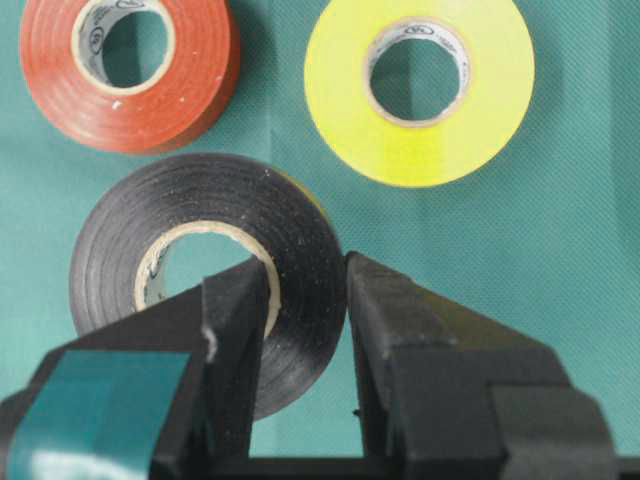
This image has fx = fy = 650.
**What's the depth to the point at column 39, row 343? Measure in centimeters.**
24.8 centimetres

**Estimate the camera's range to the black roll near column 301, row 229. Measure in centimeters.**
15.3 centimetres

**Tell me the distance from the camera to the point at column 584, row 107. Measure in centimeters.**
22.4 centimetres

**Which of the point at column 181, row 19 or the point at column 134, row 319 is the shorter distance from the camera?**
the point at column 134, row 319

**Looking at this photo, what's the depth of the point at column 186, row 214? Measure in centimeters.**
15.3 centimetres

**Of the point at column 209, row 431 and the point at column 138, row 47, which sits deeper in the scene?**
the point at column 138, row 47

